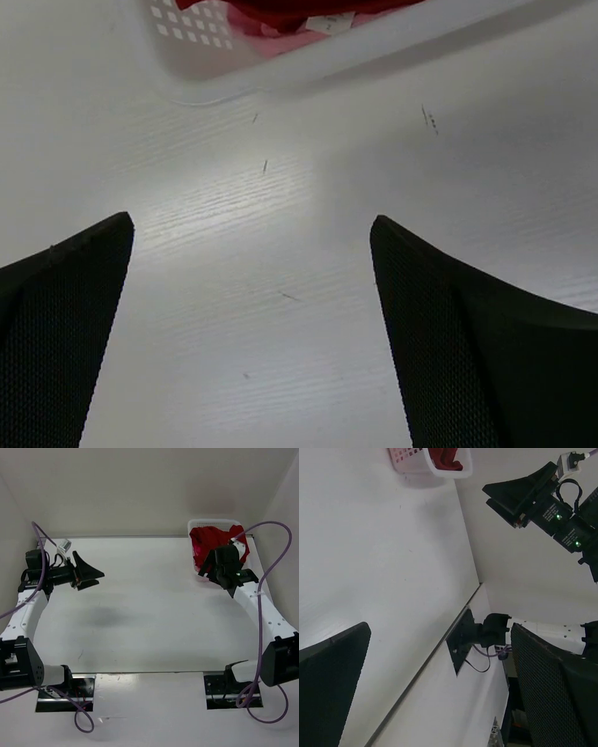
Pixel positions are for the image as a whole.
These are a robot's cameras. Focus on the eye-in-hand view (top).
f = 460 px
1. How far would the fingers have to move in a straight line to touch the basket at pixel [408, 25], in cm? Reply in plain English.
That's about 12.4 cm.
